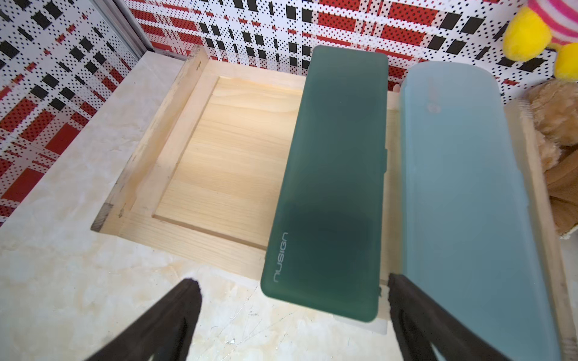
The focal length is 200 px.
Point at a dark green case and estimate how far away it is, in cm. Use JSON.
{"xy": [324, 250], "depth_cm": 13.0}
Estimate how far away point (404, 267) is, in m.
0.137
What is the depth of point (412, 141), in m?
0.169
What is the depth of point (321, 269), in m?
0.126
